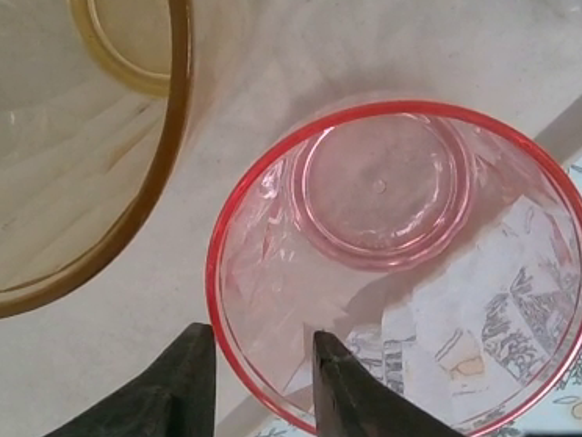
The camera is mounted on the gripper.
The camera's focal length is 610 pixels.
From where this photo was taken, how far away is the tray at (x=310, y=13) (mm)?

Approximately 201 mm.

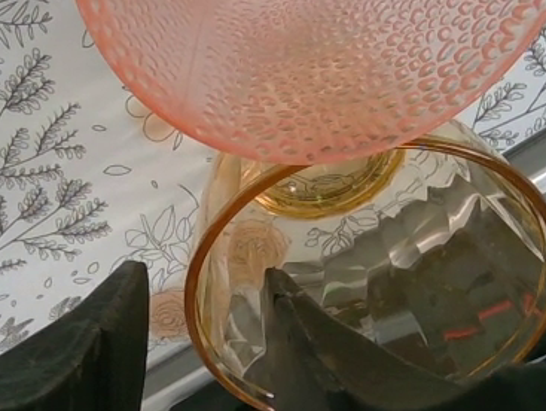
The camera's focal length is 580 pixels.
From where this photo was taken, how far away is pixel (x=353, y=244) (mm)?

Approximately 239 mm.

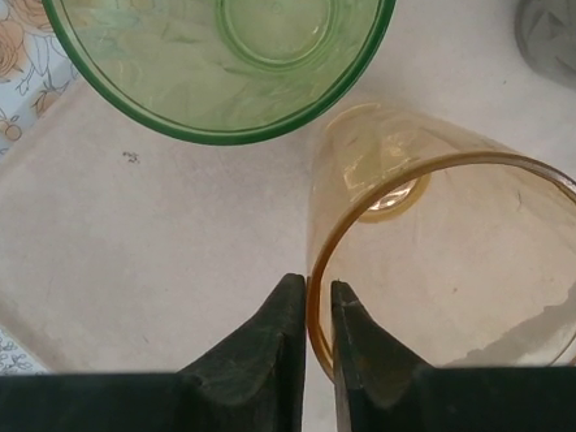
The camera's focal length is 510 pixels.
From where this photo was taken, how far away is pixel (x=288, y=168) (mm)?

Approximately 270 mm.

